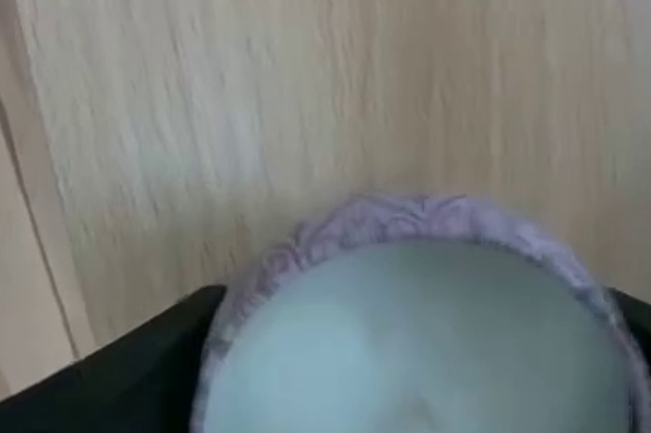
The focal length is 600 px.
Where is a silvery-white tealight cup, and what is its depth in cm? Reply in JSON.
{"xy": [417, 387], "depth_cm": 8.7}
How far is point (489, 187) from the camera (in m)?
0.106
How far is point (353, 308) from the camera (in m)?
0.083
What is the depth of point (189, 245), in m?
0.108
